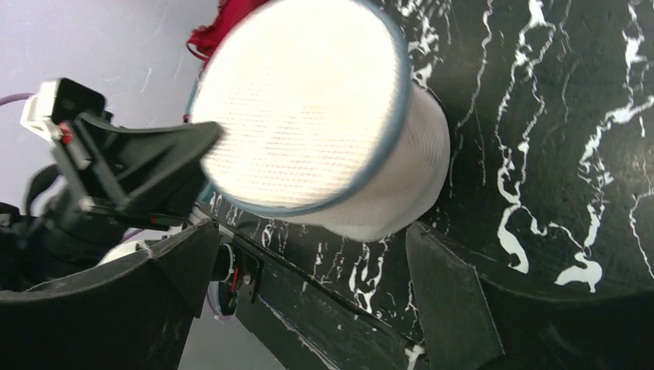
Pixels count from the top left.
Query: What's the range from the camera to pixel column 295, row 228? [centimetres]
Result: That's 45.5 cm.
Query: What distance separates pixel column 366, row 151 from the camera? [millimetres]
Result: It's roughly 180 mm from the lens.
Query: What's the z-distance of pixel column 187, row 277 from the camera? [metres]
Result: Pixel column 187, row 277 sits about 0.115 m away.
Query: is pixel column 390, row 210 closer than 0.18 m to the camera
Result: no
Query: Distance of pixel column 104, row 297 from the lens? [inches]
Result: Around 2.8 in.
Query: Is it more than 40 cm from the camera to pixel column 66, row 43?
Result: yes
